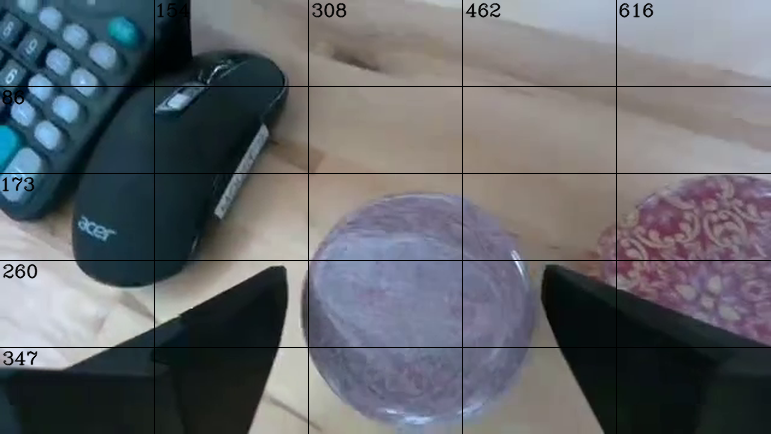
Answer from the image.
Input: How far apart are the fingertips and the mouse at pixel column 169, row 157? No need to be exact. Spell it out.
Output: Eleven centimetres
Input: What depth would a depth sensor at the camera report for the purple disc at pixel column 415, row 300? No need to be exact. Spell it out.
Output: Ten centimetres
